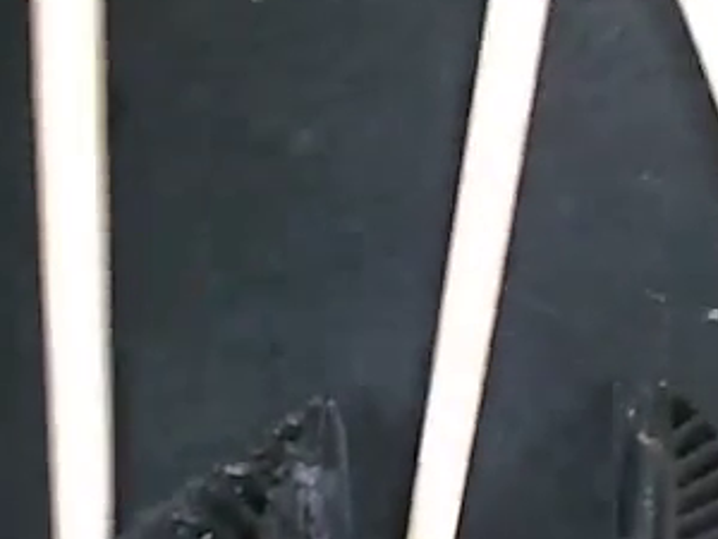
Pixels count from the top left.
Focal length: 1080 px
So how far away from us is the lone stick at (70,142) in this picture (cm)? about 12 cm
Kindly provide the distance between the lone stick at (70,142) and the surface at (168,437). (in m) about 0.04 m
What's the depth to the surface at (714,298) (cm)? about 13 cm
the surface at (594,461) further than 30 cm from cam no
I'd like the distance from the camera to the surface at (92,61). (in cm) about 12 cm
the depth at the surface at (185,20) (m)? about 0.12 m
